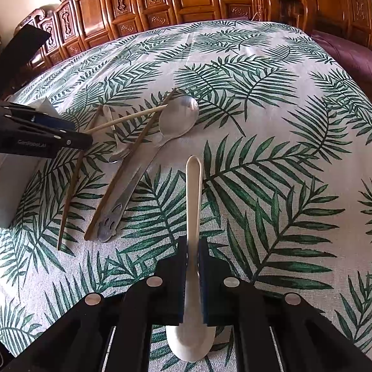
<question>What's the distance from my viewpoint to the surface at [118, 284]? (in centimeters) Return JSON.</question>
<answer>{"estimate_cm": 12.8}</answer>
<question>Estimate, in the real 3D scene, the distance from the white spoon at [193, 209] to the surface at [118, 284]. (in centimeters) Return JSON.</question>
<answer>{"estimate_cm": 8.0}</answer>
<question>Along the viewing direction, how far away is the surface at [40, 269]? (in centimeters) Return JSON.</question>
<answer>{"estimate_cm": 14.4}</answer>
